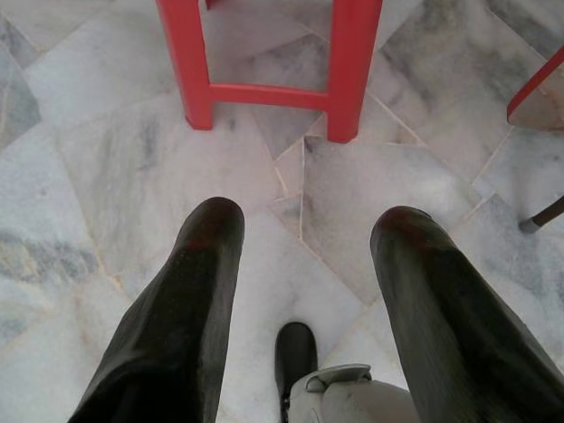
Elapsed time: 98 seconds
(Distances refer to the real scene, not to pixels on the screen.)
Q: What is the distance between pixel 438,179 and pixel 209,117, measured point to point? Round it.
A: 45 cm
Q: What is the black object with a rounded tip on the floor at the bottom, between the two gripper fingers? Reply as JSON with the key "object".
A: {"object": "shoe"}
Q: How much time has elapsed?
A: The elapsed time is 98 seconds.
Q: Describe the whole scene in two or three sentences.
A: The view looks down at a pale, marble-like floor made of irregular pieces, with two dark gripper fingers reaching in from the bottom. Red legs of a piece of furniture stand at the top, and more red is visible at the right edge. A dark shoe and some light-coloured fabric appear at the bottom.
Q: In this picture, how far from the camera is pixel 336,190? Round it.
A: 70 cm
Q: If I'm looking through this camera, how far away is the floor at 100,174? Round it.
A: 72 cm
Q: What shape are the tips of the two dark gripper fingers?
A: The tips of the gripper fingers are rounded.
